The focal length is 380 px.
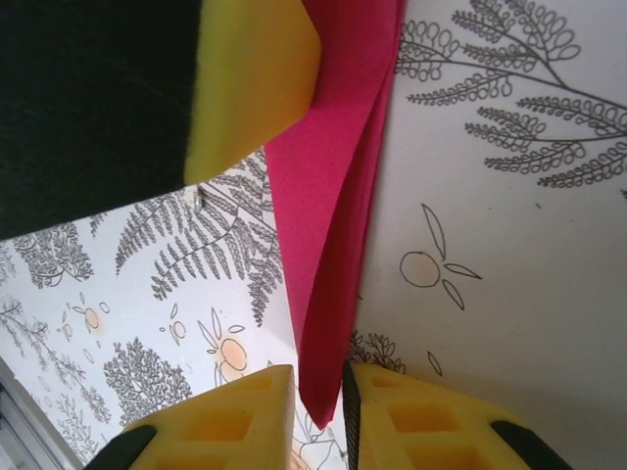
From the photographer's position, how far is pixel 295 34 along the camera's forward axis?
0.205 feet

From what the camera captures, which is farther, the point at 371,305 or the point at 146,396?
the point at 146,396

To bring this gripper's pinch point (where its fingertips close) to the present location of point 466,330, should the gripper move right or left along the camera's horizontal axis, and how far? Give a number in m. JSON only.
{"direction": "right", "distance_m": 0.030}

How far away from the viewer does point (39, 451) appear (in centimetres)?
23.7

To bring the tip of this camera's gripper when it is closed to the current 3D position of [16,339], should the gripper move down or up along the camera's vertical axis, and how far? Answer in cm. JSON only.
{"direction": "down", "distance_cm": 2.3}

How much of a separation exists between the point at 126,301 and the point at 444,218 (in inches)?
4.76

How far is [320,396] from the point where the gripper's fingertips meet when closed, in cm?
0.6

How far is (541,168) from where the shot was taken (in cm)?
6.5

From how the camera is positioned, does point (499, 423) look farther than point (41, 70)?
Yes

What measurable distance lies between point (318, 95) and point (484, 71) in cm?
3.2

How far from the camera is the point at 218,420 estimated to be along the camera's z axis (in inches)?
2.75

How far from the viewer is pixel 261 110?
0.060 metres

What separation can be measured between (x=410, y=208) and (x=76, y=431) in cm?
21.7

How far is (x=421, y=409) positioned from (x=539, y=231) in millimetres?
39

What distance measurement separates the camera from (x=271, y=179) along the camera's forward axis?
9.1cm

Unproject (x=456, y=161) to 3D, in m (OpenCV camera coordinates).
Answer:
(0.026, -0.014, 0.072)

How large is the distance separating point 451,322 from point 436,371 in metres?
0.013

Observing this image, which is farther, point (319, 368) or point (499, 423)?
point (319, 368)

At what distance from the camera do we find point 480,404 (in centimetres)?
6.8

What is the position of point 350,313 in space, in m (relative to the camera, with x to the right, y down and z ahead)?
(0.008, 0.019, 0.090)

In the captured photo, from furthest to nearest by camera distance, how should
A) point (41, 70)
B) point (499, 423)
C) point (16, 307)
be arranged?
point (16, 307) > point (499, 423) > point (41, 70)

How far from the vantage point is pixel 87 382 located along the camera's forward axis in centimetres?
17.7

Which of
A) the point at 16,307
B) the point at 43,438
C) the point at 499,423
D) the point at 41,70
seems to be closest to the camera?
the point at 41,70

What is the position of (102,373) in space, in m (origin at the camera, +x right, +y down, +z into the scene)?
(-0.095, 0.061, 0.167)

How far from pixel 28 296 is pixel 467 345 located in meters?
0.209

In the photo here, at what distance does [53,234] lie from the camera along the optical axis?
0.530 ft

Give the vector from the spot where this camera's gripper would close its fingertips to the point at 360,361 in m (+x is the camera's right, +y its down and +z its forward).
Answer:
(0.010, -0.004, 0.001)
